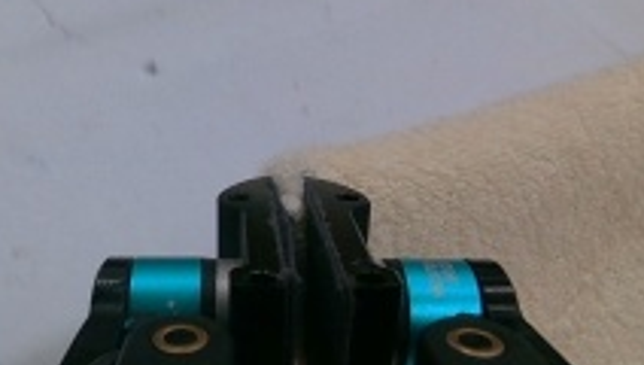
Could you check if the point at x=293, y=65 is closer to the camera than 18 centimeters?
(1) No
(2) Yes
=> 1
